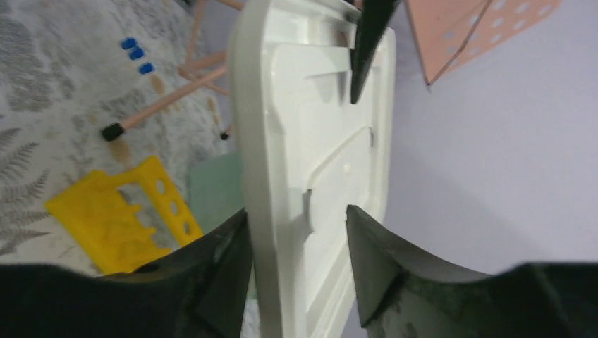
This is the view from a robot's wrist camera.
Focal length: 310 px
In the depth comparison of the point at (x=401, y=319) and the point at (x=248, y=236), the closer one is the point at (x=401, y=319).
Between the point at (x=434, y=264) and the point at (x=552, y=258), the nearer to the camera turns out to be the point at (x=434, y=264).
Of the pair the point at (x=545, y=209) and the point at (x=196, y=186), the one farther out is the point at (x=545, y=209).
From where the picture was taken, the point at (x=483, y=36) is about 54.7 centimetres away.
